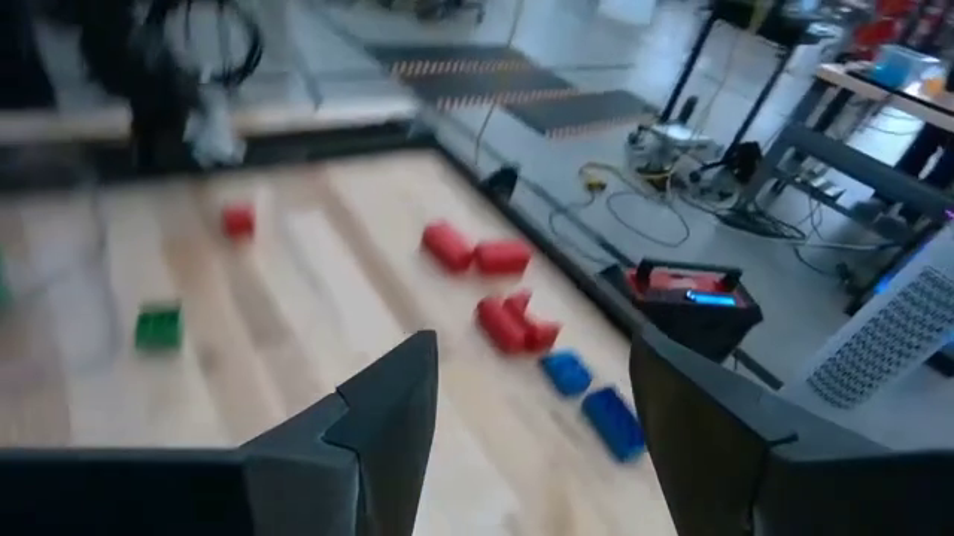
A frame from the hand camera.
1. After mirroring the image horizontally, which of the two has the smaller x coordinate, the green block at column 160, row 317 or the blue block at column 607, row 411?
The blue block.
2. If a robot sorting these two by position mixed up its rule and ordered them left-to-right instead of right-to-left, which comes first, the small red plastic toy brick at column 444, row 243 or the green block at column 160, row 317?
The green block.
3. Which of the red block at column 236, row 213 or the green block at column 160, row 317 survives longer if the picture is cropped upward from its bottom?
The red block.
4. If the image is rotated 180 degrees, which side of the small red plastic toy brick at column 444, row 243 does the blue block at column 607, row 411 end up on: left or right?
Left.
